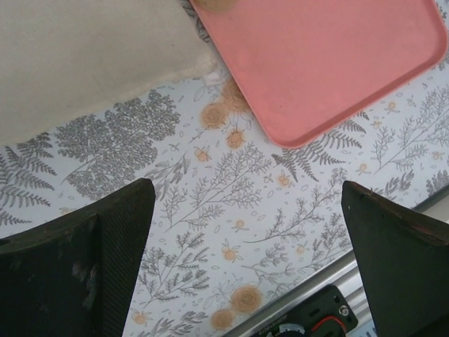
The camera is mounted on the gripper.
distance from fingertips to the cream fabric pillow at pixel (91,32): 19 centimeters
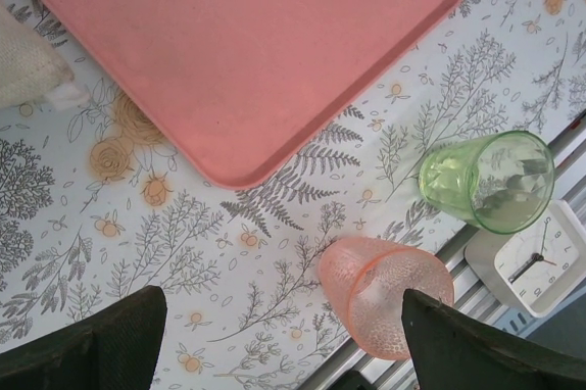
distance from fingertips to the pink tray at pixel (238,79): 21 centimeters
